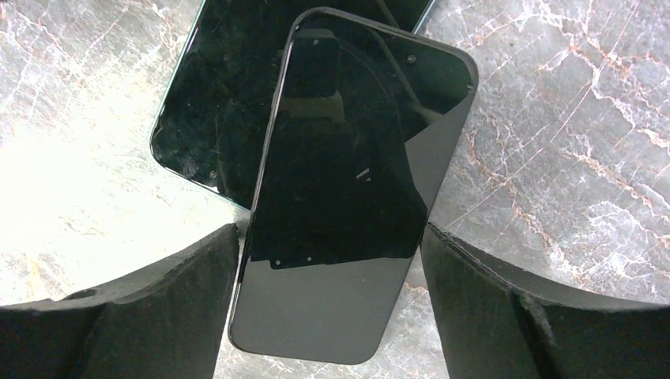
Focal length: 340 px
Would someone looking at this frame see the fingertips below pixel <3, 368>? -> no
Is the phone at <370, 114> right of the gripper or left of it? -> right
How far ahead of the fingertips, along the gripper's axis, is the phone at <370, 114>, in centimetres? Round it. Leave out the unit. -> 2
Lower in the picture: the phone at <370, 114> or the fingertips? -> the fingertips
